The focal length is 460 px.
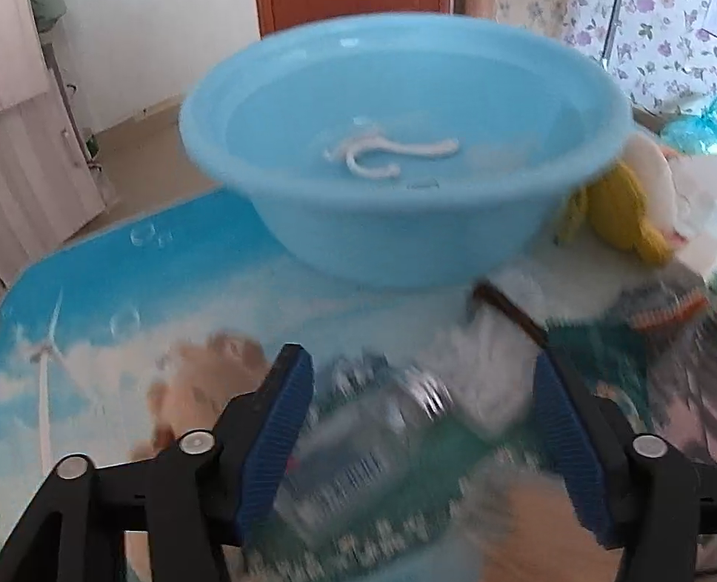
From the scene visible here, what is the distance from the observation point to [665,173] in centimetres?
20.2

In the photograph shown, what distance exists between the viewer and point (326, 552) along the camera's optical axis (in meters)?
0.16

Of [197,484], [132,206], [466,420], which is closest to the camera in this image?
[197,484]

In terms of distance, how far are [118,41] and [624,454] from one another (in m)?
1.62

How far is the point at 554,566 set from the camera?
136 mm

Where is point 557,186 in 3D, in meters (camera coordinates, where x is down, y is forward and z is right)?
(-0.038, 0.152, 0.073)

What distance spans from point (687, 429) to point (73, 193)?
115.0 centimetres

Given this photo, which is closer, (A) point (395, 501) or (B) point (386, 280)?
(A) point (395, 501)

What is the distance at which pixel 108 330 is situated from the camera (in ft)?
0.79

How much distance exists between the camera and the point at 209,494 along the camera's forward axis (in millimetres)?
72

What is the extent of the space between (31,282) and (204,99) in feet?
0.63

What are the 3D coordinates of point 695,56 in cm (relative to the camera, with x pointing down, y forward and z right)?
(-69.1, 95.7, 100.5)

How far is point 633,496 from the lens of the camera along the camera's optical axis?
0.06 metres

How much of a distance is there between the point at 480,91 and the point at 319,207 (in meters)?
0.21

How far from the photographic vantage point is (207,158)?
0.576 feet

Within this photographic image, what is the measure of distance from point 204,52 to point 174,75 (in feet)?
0.43

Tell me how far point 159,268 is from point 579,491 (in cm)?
26.5

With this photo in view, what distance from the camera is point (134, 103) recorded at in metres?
1.36

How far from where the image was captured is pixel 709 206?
23.7 cm

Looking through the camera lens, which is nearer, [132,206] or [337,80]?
[337,80]

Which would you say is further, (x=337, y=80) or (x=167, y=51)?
(x=167, y=51)

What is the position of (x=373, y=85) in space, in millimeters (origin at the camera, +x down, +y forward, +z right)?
(-153, 317, 9)

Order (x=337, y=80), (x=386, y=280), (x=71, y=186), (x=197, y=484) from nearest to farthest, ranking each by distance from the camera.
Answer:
(x=197, y=484) < (x=386, y=280) < (x=337, y=80) < (x=71, y=186)
